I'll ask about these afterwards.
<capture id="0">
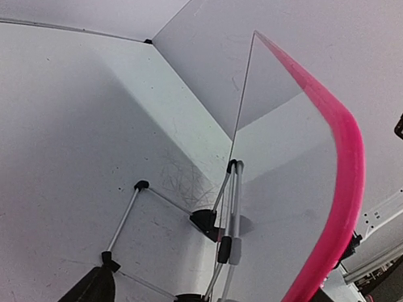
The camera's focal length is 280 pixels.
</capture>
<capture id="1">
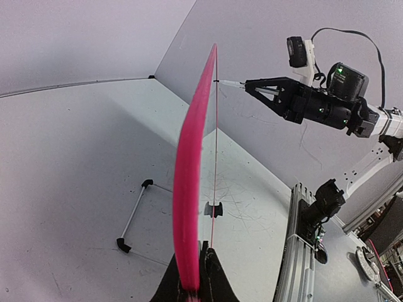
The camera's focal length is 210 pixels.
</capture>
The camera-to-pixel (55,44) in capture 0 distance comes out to 440 mm.
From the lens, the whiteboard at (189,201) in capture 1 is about 56 mm away.
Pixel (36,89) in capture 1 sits 455 mm from the camera.
